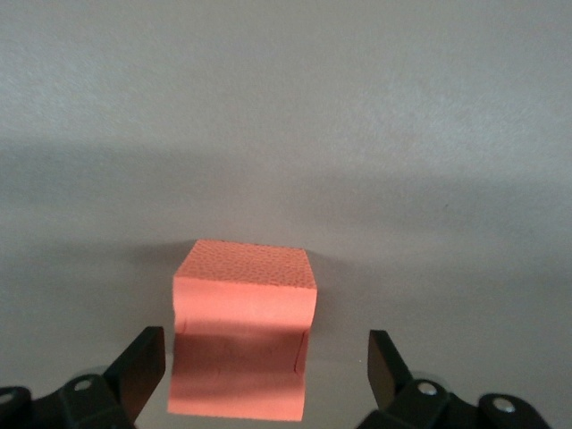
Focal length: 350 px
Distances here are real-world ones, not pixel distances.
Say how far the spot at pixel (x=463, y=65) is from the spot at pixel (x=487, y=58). roughly 0.013 meters
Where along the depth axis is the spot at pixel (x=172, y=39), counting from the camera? 0.170 meters.
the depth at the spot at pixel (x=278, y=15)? 0.170 meters or so.
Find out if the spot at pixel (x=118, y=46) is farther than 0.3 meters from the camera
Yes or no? No
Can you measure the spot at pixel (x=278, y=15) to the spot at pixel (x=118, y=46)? It comes to 0.080 meters.
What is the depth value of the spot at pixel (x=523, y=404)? Roughly 0.097 meters.
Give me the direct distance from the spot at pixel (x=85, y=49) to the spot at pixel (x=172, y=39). 0.043 meters
